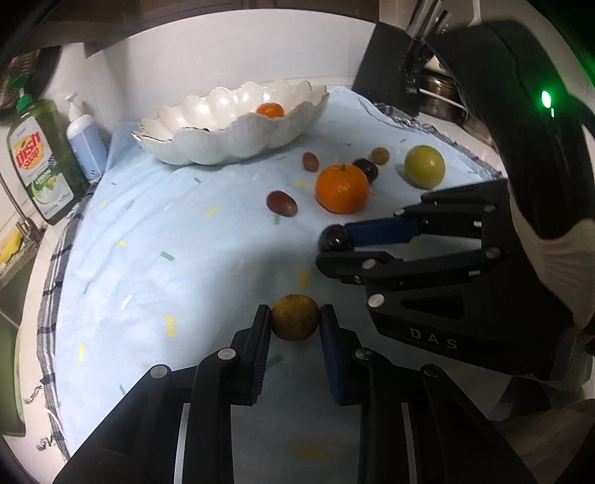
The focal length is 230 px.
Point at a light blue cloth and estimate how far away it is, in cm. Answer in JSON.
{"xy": [176, 256], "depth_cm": 16.9}
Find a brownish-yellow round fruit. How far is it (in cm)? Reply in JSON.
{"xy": [296, 313], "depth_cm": 11.0}
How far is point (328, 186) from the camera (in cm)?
17.9
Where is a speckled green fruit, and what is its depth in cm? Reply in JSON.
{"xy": [424, 162], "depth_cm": 19.5}
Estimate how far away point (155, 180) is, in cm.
24.8
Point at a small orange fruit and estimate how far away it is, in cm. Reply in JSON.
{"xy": [341, 190], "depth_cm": 17.6}
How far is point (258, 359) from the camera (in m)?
0.079
